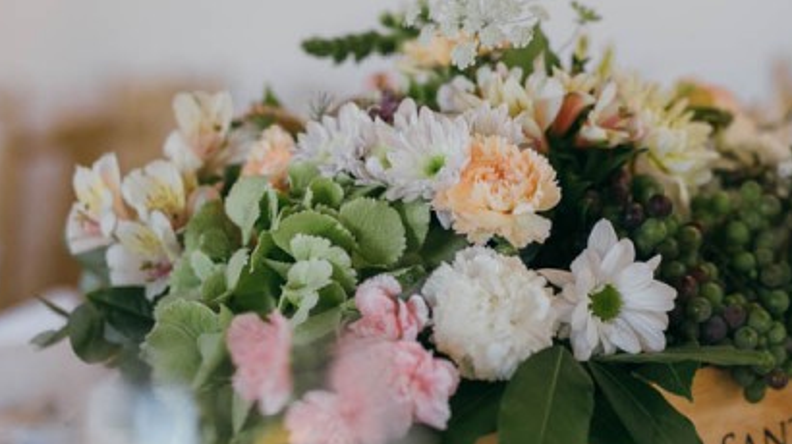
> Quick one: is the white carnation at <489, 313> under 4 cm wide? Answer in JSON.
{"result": false}
